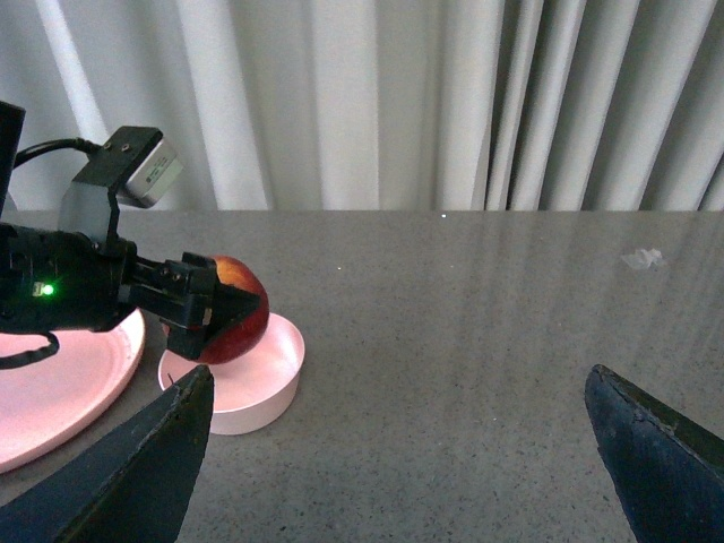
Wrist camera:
Checking the spot at [103, 163] against the spot at [79, 506], the farther from the camera turns out to be the spot at [103, 163].
The direct distance between the spot at [79, 506] and the spot at [460, 208] works out to 27.1 in.
Taking depth into account, the spot at [635, 132] and the spot at [379, 272] are 16.6 in apart.
Seen from the camera, the spot at [507, 464] lies at a depth of 13.5 in.
